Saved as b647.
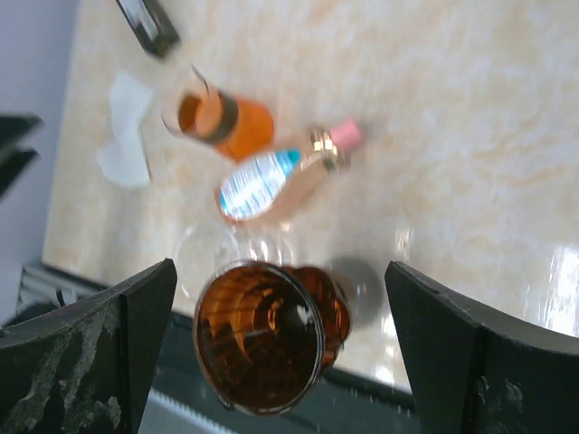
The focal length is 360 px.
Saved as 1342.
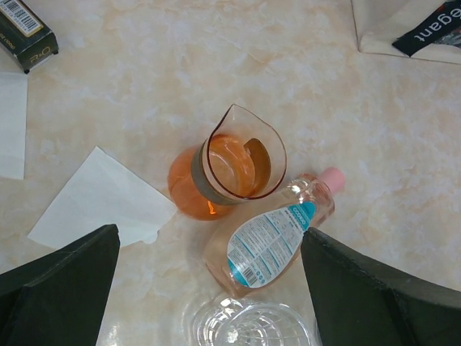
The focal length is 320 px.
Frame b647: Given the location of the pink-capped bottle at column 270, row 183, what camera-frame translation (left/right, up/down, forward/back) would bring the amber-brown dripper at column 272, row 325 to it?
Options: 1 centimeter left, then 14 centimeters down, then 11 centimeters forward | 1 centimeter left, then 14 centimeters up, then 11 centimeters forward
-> 1 centimeter left, then 14 centimeters up, then 11 centimeters forward
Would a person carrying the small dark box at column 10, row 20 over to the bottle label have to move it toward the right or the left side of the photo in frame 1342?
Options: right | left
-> right
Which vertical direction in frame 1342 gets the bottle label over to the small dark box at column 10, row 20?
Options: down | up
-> up
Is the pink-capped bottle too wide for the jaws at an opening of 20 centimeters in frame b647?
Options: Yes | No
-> No
